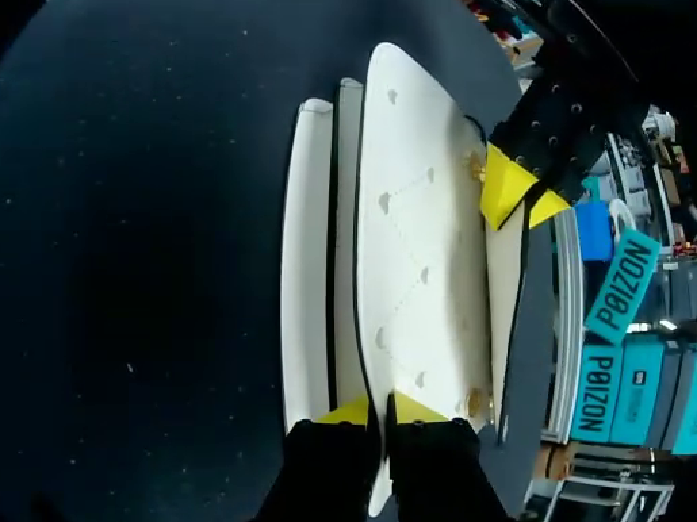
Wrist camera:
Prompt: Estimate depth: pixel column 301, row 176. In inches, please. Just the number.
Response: 5.5

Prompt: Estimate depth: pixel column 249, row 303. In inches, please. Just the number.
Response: 4.8

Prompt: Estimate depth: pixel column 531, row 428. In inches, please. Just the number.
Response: 12.6

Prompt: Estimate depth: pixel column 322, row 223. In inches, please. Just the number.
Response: 5.5

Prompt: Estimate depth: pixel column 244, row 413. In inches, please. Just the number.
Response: 4.4

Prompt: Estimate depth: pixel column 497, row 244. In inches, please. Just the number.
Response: 6.0

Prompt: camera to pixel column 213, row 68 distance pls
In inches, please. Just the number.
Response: 4.6

